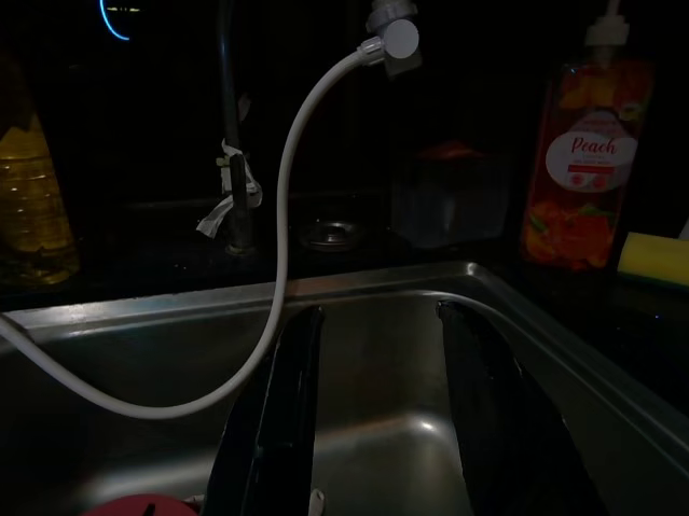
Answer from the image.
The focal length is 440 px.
Input: What is the direct line distance between the surface at <429, 388> and the surface at <468, 388>?
Output: 40.7 centimetres
Input: Depth reading at the surface at <398, 346>?
Output: 45.8 centimetres
Input: Which is the more distant of the surface at <587, 148> and the surface at <468, 388>?
Output: the surface at <587, 148>
Input: The surface at <494, 447> and the surface at <485, 158>: how much farther off is the second one?
Output: 38.6 centimetres
Input: Camera-wise, the surface at <429, 388> or the surface at <535, 324>, which is closer?
Output: the surface at <535, 324>
Input: How far is the surface at <398, 346> away from the surface at <587, 148>?
Output: 26.3 centimetres
